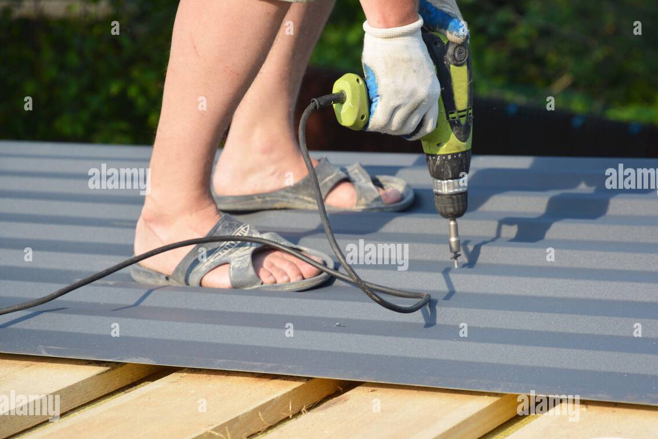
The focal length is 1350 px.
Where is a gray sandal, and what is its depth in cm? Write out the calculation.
Pixel: (230, 257)
Endpoints: (132, 266), (329, 257)
Apparent span = √((329 - 132)² + (266 - 257)²) = 197 px
Physical span ≈ 28.4 cm
Depth = focal length × physical span / apparent span = 1350 × 28.4 / 197 = 194.6 cm
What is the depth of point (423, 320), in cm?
178.3
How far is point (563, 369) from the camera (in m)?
1.647
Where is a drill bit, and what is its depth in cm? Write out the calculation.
Pixel: (454, 241)
Endpoints: (452, 219), (456, 267)
Apparent span = √((456 - 452)² + (267 - 219)²) = 48 px
Physical span ≈ 7.0 cm
Depth = focal length × physical span / apparent span = 1350 × 7.0 / 48 = 196.9 cm
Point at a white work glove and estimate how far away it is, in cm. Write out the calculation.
Pixel: (400, 81)
Endpoints: (390, 28), (411, 140)
Apparent span = √((411 - 390)² + (140 - 28)²) = 114 px
Physical span ≈ 15.0 cm
Depth = focal length × physical span / apparent span = 1350 × 15.0 / 114 = 177.6 cm
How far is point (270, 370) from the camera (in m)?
1.701
